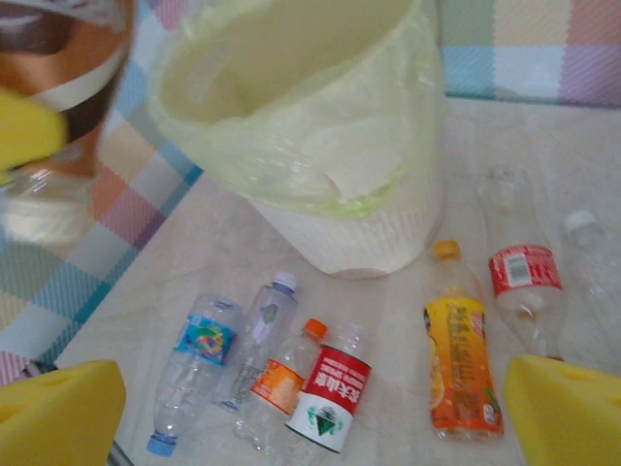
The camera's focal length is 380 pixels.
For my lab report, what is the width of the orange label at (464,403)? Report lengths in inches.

Around 2.0 inches

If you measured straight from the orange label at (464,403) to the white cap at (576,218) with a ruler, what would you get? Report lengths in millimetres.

Around 239 millimetres

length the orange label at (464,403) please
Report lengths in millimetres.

Around 119 millimetres

